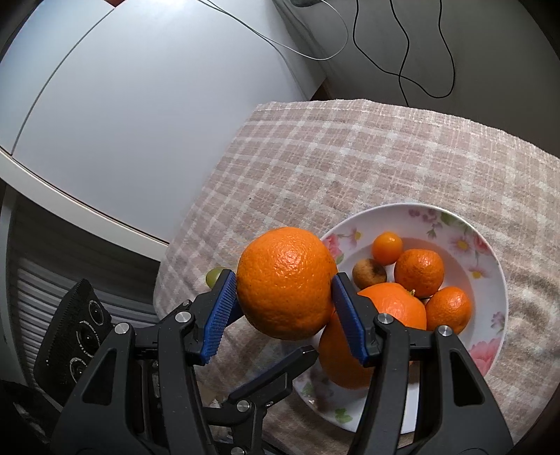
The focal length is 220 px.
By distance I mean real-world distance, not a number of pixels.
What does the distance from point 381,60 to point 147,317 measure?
3.014 ft

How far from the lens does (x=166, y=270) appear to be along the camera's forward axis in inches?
14.09

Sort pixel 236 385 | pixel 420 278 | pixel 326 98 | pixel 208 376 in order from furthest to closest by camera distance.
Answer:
pixel 326 98
pixel 208 376
pixel 236 385
pixel 420 278

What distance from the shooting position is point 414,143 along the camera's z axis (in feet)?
0.62

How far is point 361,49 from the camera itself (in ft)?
1.15

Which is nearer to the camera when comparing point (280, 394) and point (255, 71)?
point (280, 394)

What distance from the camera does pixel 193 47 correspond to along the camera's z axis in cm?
27.8

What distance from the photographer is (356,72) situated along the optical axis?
0.43 meters

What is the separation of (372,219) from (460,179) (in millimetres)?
106

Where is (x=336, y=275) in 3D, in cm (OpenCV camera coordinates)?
(3.1, 2.6, 11.3)

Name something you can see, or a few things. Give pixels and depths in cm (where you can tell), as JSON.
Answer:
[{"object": "floral white plate", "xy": [487, 252]}, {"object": "small brown fruit", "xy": [369, 273], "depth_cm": 14.7}]

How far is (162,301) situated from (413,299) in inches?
15.02

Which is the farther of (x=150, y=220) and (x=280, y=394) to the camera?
(x=150, y=220)

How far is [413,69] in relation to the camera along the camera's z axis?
31.5 cm

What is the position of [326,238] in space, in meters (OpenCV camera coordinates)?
(0.038, 0.009, 0.174)

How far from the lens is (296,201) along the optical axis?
250mm

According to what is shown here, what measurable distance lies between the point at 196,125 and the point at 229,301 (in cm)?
36.9

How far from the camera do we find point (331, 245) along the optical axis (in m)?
0.17
